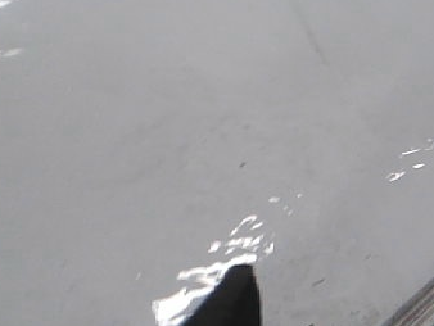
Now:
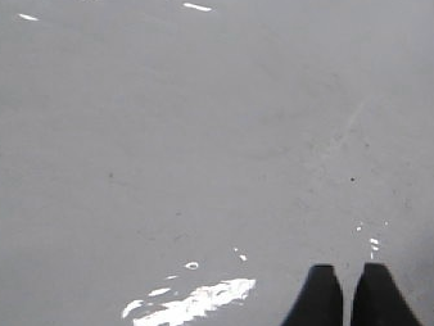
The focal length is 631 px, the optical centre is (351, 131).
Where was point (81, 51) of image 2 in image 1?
out of view
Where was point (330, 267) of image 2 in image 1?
on the gripper
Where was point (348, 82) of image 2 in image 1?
[206, 69]
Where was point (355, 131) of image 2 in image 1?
[229, 116]
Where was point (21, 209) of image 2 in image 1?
out of view
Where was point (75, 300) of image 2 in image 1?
out of view
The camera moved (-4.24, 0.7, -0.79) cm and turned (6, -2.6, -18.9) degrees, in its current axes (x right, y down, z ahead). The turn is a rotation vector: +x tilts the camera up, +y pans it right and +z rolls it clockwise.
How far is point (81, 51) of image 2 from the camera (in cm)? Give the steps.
In image 1: out of view, so can't triangulate
Depth by eye ≈ 23.3 cm
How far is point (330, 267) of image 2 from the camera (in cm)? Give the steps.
In image 1: it moves with the camera, so can't triangulate
Depth by eye ≈ 10.8 cm
